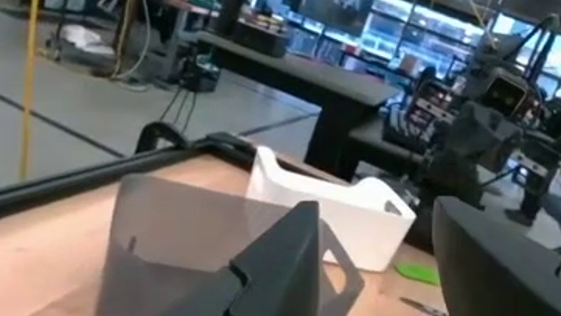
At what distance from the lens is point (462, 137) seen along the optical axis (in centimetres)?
56.1

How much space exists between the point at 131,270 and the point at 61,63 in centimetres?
456.4

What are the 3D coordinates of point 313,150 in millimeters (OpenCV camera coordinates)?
(77, -19, 1152)

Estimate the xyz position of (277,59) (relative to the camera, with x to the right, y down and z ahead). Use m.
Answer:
(-0.006, -0.234, 1.194)

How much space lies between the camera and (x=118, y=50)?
4.544 metres

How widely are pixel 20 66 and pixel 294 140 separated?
2186mm

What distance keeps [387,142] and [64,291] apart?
83.0 centimetres

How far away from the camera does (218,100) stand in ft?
15.960

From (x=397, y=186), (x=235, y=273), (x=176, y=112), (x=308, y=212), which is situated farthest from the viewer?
(x=176, y=112)

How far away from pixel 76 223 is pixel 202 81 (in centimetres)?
454.3

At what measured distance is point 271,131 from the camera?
4.415m

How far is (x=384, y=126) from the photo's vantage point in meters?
1.200

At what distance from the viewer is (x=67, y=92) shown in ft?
12.287

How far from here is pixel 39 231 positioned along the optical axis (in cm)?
47.3

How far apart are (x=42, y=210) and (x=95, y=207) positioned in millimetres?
52

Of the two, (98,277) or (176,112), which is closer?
(98,277)

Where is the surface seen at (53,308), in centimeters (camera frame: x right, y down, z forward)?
(-16.3, 10.9, 38.6)

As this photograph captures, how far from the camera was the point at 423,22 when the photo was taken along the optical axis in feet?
14.341

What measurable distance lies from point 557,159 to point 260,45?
785 mm

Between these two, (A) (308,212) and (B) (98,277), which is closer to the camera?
(A) (308,212)

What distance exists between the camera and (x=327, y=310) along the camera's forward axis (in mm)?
386

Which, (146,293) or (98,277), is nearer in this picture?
(146,293)

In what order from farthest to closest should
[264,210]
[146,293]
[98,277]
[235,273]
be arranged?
[264,210]
[98,277]
[146,293]
[235,273]
